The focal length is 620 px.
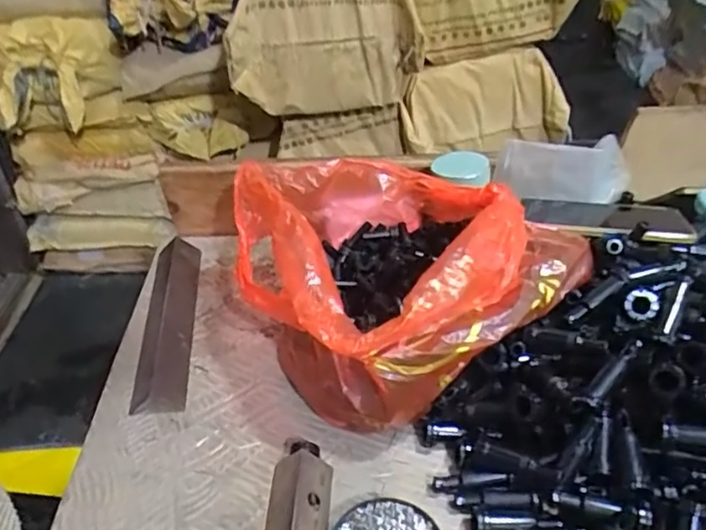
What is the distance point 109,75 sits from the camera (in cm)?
194.8

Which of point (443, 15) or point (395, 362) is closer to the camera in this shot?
point (395, 362)

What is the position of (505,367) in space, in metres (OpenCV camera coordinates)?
(0.128, 0.086, 0.521)

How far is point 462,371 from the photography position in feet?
1.712

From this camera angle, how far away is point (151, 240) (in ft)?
7.137

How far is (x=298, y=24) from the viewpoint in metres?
1.632

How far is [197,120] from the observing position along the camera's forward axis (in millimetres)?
2026

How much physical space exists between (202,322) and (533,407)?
368 mm

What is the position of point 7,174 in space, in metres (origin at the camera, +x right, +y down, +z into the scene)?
(-1.161, -0.305, 2.083)

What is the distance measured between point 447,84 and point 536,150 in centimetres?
120.5

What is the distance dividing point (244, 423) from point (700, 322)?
1.301 ft

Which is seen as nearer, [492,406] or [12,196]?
[492,406]

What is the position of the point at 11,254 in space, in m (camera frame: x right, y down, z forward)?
(-1.232, -0.038, 2.237)

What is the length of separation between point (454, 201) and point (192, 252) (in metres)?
0.334

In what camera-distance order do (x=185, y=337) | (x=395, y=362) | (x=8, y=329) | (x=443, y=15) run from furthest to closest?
1. (x=8, y=329)
2. (x=443, y=15)
3. (x=185, y=337)
4. (x=395, y=362)

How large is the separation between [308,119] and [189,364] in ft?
4.038

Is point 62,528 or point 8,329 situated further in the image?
point 8,329

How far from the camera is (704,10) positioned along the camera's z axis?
225.8cm

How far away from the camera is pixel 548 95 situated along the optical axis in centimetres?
156.8

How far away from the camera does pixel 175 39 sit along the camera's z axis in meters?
1.840

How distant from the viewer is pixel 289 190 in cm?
66.0

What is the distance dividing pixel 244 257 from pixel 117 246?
5.831 ft

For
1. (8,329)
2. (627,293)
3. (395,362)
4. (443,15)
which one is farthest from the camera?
(8,329)
